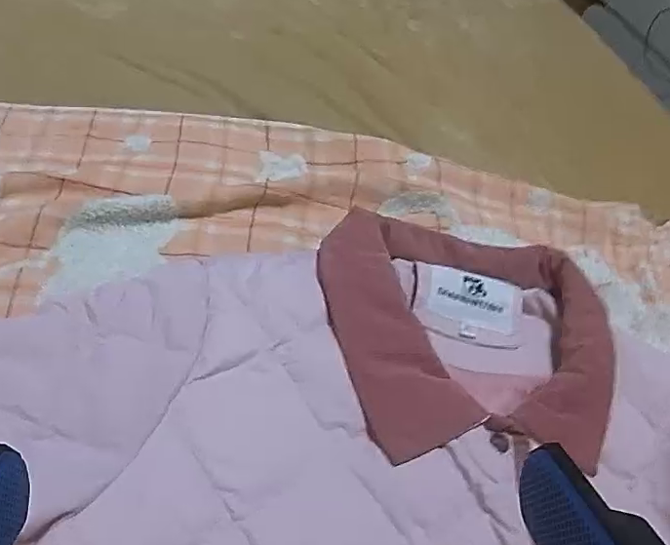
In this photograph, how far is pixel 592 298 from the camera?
45.6 cm

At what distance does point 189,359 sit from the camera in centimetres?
33.2

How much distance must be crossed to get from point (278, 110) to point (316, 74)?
107 millimetres

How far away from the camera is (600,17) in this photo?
197.0 cm

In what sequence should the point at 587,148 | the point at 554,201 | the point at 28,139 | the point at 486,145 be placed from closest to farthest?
the point at 28,139 → the point at 554,201 → the point at 486,145 → the point at 587,148

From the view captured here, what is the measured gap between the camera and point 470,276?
1.483 feet

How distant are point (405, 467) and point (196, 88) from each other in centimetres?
42.4

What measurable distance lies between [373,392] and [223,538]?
0.129 meters

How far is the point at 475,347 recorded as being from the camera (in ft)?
1.370

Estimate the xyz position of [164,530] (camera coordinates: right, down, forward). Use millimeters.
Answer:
(-79, 123, 259)

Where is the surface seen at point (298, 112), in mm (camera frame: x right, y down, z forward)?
(-34, -161, 591)

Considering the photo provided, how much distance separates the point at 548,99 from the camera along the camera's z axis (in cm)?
82.6

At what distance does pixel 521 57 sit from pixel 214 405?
832mm

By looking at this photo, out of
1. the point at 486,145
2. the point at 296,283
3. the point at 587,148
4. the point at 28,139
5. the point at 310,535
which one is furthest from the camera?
the point at 587,148

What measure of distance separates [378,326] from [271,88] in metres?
0.335

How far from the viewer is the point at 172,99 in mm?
549

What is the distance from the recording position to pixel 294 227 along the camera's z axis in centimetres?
46.9

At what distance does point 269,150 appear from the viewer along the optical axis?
20.63 inches

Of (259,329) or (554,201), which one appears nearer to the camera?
(259,329)

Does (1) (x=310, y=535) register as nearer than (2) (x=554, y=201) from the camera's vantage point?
Yes

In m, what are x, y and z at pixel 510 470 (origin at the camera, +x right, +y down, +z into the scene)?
(0.111, 0.121, 0.349)

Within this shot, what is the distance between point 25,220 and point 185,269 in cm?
13.1

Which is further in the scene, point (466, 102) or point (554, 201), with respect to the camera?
point (466, 102)
